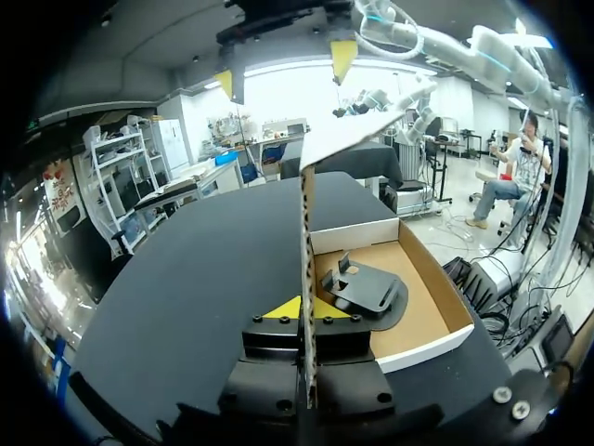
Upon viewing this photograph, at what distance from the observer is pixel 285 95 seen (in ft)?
12.043

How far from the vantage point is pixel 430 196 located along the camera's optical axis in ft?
5.119

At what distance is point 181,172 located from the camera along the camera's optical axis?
1557 millimetres

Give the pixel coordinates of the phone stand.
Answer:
[364, 289]

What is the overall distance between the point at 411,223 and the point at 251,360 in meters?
1.856

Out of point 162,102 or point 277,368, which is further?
point 162,102

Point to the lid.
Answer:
[307, 243]

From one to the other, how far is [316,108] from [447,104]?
3714mm

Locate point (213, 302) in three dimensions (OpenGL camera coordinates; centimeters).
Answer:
(-13.3, -10.6, -24.9)

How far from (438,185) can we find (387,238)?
99.32 inches

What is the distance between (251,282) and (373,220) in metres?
0.253

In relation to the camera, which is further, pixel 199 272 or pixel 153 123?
pixel 153 123

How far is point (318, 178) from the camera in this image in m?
0.664

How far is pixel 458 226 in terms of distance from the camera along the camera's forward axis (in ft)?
4.737

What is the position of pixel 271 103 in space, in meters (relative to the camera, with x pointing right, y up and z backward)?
(-0.780, 2.884, -3.756)

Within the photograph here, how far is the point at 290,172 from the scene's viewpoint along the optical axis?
1.119 metres

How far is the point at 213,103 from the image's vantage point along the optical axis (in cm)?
360.8

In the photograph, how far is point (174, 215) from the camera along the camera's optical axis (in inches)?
25.05

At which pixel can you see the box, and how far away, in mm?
(429,302), 190 mm

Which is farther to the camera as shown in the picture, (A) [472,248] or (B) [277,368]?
(A) [472,248]
